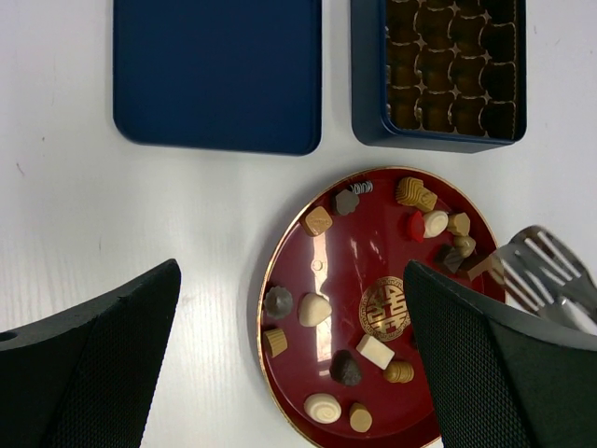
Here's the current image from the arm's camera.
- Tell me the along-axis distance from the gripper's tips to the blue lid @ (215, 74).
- Around 24.1 centimeters to go.
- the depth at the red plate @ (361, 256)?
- Estimated at 38.4 centimeters.
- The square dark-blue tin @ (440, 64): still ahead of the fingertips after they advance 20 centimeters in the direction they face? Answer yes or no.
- Yes.
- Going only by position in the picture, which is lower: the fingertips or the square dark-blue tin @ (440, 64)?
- The fingertips are lower in the picture.
